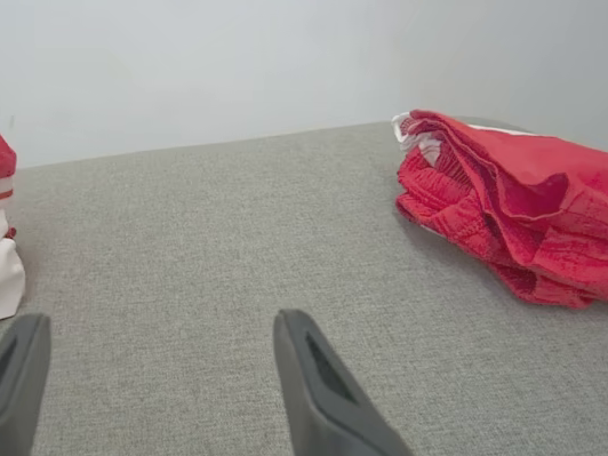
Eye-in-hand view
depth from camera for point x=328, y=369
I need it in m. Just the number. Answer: 0.097
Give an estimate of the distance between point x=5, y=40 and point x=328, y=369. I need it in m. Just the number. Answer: 0.613
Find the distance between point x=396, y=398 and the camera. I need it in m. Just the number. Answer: 0.242
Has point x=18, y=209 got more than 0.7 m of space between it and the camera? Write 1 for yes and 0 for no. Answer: 0
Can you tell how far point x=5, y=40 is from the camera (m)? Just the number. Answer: 0.569
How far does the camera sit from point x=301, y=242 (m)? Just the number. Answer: 0.335
